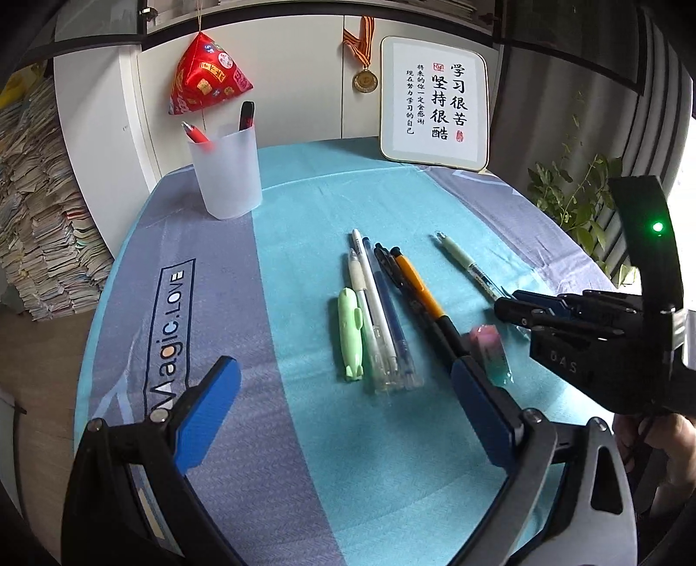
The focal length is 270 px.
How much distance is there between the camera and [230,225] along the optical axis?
0.260 meters

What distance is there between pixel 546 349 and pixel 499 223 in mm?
223

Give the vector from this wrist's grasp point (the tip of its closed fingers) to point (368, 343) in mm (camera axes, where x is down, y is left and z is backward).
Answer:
(2, -12, -35)

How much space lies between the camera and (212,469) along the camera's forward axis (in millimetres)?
108

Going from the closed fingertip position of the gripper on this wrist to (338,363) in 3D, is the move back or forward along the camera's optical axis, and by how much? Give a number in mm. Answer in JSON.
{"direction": "forward", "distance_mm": 31}

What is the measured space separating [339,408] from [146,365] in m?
0.141

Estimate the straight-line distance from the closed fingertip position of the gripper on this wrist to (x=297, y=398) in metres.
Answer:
0.045

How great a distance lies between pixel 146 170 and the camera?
49.2 centimetres

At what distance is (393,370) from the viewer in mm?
154

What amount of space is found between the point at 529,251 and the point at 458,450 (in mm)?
229

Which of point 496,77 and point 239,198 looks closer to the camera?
point 239,198

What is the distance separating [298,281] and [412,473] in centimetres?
15.8

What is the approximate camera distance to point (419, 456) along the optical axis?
0.121 meters

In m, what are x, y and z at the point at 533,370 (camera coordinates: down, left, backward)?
(0.063, -0.135, -0.155)

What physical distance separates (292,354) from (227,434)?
0.219ft

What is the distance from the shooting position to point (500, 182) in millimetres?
370

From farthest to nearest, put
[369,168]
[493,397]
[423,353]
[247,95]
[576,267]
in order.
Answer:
[247,95] > [369,168] > [576,267] > [423,353] > [493,397]

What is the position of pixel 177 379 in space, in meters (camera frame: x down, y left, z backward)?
(0.063, 0.113, -0.141)

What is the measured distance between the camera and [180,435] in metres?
0.057

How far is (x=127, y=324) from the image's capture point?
166mm

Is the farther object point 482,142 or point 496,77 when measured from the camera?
point 496,77

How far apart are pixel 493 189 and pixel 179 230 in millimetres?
431

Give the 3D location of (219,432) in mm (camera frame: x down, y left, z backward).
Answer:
(86, 75, -124)

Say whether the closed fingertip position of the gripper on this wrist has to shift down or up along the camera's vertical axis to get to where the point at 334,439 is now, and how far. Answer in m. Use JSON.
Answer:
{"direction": "down", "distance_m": 0.050}

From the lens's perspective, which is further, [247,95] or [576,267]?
[247,95]

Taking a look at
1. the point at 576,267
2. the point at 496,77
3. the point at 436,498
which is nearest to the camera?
the point at 436,498

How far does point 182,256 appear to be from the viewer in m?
0.225
